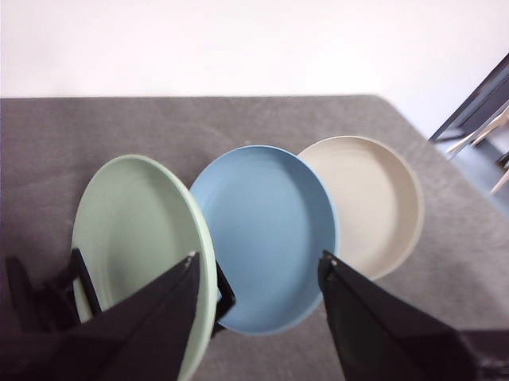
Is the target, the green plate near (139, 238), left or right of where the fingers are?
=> left
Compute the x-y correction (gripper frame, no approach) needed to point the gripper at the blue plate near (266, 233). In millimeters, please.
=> 7 right, 111 down
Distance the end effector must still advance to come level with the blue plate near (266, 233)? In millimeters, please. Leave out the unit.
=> 240
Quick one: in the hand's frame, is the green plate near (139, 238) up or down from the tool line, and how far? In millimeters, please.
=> 85 down
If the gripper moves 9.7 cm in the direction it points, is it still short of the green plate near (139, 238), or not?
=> Yes.
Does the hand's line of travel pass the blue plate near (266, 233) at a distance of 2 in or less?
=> No.
